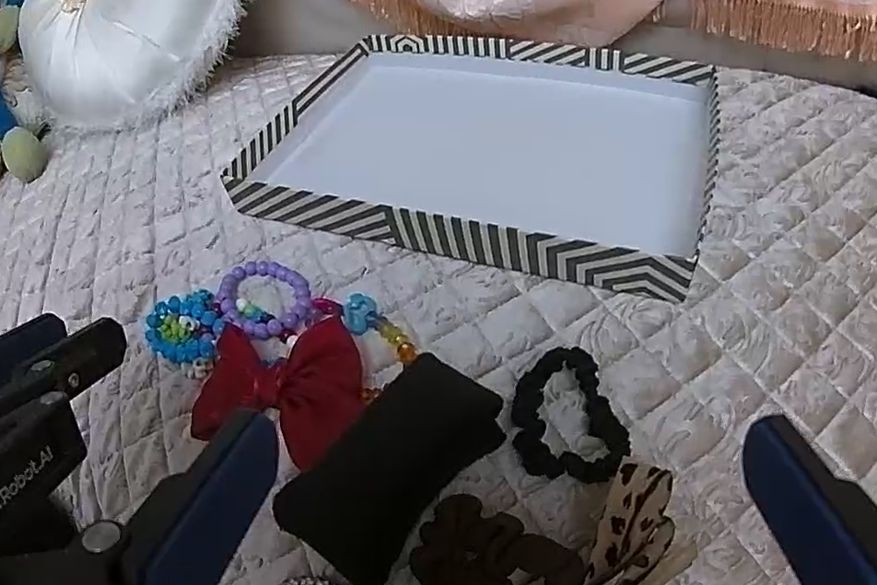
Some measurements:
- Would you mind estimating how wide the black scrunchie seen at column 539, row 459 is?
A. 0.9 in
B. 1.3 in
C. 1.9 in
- C.
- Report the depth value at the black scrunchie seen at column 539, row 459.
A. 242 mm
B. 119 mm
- A.
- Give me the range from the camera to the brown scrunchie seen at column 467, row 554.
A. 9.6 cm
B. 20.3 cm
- B.
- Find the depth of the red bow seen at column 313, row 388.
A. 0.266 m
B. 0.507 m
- A.
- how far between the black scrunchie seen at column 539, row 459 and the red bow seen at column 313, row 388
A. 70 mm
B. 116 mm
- B.
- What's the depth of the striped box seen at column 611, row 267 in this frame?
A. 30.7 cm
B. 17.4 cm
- A.
